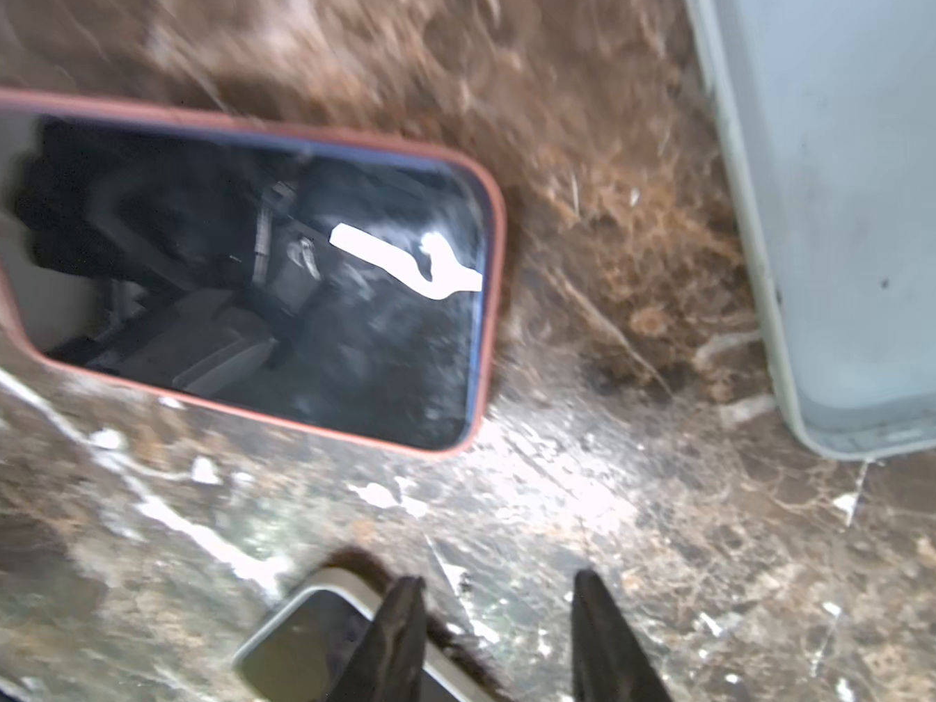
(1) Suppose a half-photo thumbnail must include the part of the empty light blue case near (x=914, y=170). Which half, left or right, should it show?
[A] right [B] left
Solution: A
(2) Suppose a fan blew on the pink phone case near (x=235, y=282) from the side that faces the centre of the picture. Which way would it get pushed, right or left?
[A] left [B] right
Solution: A
